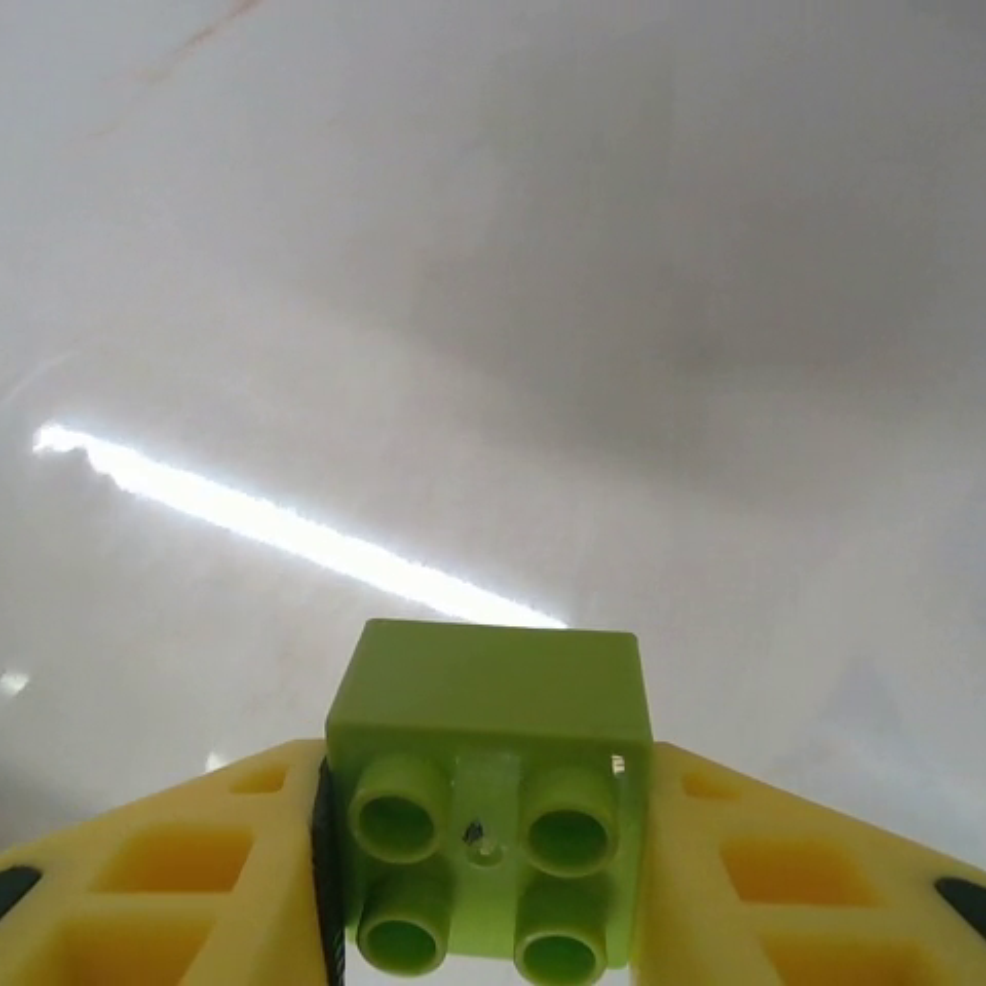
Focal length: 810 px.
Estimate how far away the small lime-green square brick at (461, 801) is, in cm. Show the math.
Actual size ≈ 3.0 cm
Endpoints: (338, 795), (645, 812)
Size in the image = √((645 − 338)² + (812 − 795)²) = 307 px
Depth = focal length × actual size ÷ size in the image = 810 × 3.0 ÷ 307 = 7.9 cm
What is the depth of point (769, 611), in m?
0.146
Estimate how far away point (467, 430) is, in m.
0.138
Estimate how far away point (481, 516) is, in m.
0.144
